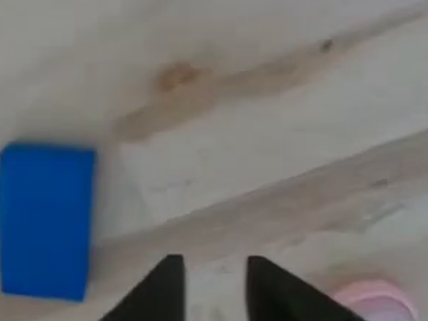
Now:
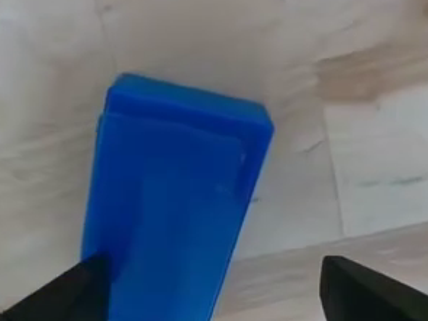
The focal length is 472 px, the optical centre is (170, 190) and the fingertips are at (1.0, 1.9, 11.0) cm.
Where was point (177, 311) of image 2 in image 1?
[61, 281]
